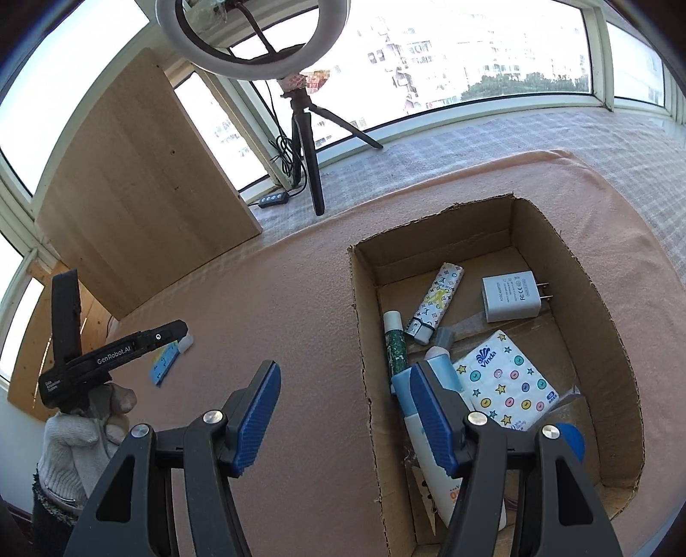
quick q: the tissue pack located at column 505, row 379 under 20 centimetres from the cam? True or false?
Answer:
true
distance from the white charger located at column 509, row 298 to the glitter tube located at column 396, row 345? Use centimetres. Leave out the unit.
Answer:
10.0
Estimate how far from the lens the patterned lighter located at column 437, row 302 is. Use centimetres. Leave out the unit.
Answer:
21.7
is the tripod located at column 300, row 112 nearer to camera compared to the glitter tube located at column 396, row 345
True or false?
Answer:
false
By what amount is the point at column 413, row 102 deeper than the white charger located at column 509, row 298? Use centimetres. Leave out the unit.
Answer:
23.4
